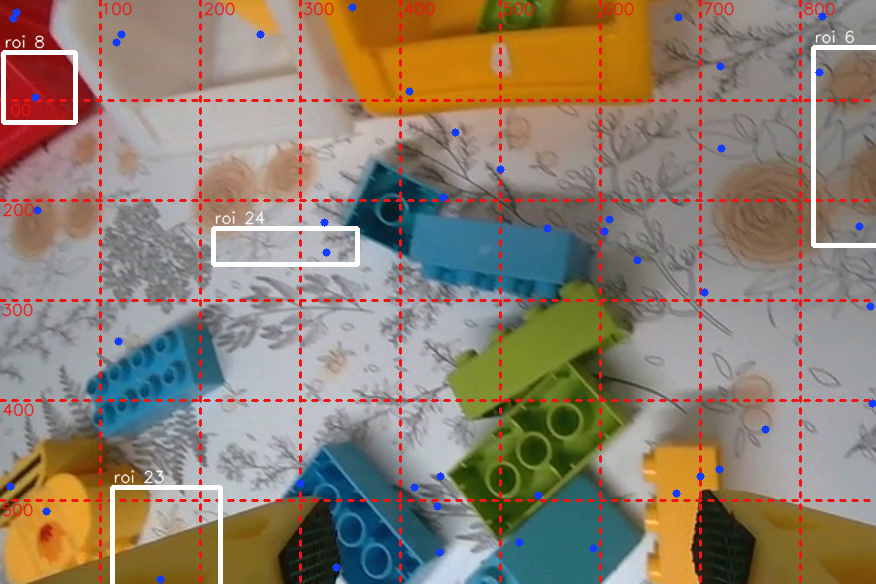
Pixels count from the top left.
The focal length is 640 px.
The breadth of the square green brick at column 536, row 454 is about 1.2 inches.
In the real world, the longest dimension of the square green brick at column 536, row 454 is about 2.5 inches.
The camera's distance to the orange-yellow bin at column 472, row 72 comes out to 9.5 inches.
